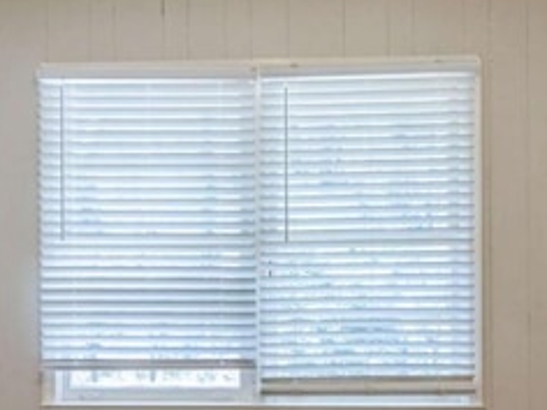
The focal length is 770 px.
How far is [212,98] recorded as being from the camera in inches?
131

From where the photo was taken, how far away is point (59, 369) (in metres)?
3.21

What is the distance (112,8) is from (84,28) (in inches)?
5.9

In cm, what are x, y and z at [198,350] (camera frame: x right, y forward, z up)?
(-32, 322, -63)

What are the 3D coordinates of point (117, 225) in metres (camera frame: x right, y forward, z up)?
(-0.67, 3.28, -0.10)

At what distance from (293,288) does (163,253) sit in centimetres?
57

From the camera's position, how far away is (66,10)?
3.39m

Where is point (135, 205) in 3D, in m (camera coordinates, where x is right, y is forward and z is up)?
(-0.59, 3.28, -0.01)

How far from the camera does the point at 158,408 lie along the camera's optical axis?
321cm

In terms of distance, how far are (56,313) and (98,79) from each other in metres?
1.02

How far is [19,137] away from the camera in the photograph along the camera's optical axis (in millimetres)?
3331

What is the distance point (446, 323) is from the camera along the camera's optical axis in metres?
3.22

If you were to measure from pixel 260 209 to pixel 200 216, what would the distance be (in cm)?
26

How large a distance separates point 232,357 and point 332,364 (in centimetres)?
43

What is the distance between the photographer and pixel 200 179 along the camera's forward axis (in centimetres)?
330

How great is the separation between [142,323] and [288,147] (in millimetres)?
977

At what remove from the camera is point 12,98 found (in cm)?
335

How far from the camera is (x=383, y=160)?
10.8 ft
